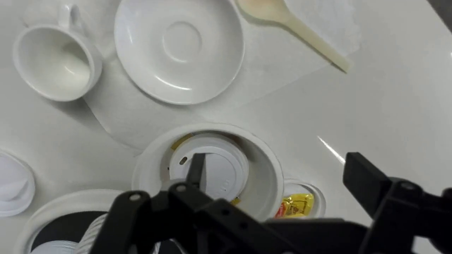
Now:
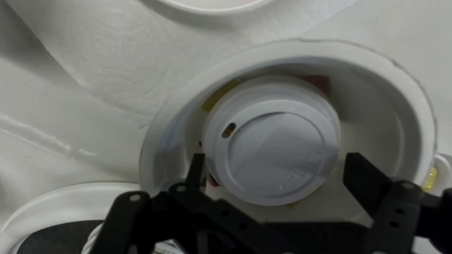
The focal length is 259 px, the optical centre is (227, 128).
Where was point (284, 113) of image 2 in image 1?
[213, 153]
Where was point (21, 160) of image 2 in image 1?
[55, 172]
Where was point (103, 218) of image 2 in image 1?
[104, 211]
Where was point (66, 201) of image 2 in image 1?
[81, 199]
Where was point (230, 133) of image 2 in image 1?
[184, 162]
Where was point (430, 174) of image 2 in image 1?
[307, 197]
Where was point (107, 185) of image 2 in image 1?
[106, 190]
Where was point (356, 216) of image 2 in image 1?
[252, 215]
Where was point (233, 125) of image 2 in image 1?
[185, 158]
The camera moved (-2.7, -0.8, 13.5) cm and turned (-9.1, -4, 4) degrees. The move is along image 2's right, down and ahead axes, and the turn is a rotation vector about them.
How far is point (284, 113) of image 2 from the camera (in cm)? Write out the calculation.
Match in image 1: (213, 153)
Lens distortion: small
Corrected for the turn = (213, 153) rotated by (9.1, 4, -4) degrees = (231, 112)
Disparity in x = 231 - 284 = -53 px
Pixels from centre = 231 - 227 = 4 px
Depth = (focal length · move right - pixels from centre · move ahead) / disparity = (259 · (-2.7) - 4 · 13.5) / (-53) = (-699.3 - 54) / (-53) = -753.3 / (-53) = 14.2 cm
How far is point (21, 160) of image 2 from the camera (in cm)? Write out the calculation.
Match in image 1: (55, 172)
Lens distortion: small
Corrected for the turn = (55, 172) rotated by (9.1, 4, -4) degrees = (84, 140)
Disparity in x = 84 - 21 = 63 px
Pixels from centre = 84 - 227 = -143 px
Depth = (focal length · move right - pixels from centre · move ahead) / disparity = (259 · (-2.7) - (-143) · 13.5) / 63 = (-699.3 - (-1930.5)) / 63 = 1231.2 / 63 = 19.5 cm
